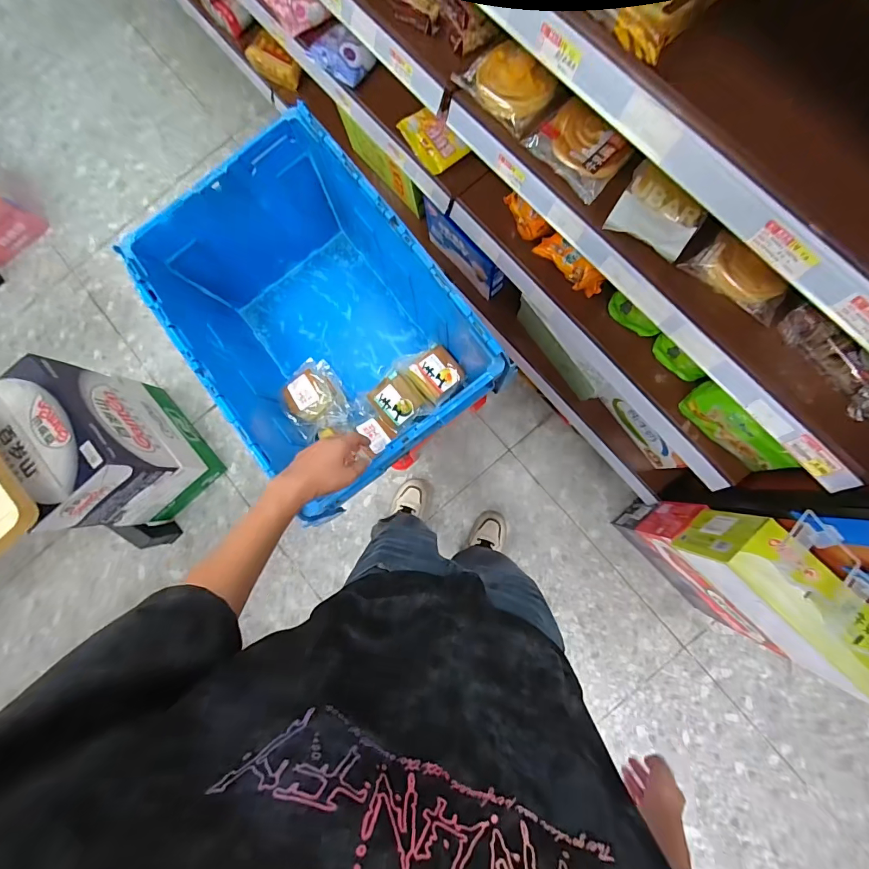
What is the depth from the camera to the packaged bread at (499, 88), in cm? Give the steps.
Edge pixels: (478, 56), (542, 115)
Actual size across the view ≈ 14.4 cm
Size in the image = √((542 − 478)² + (115 − 56)²) = 87 px
Focal length ≈ 410 px
Depth = focal length × actual size ÷ size in the image = 410 × 14.4 ÷ 87 = 67.9 cm
